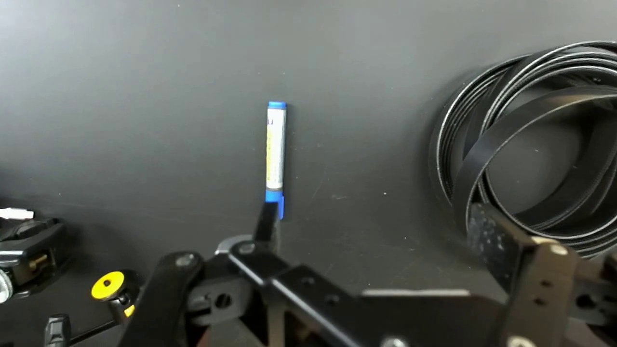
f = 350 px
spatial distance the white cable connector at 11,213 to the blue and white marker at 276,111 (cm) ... 31.4
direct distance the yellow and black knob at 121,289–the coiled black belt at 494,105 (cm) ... 41.0
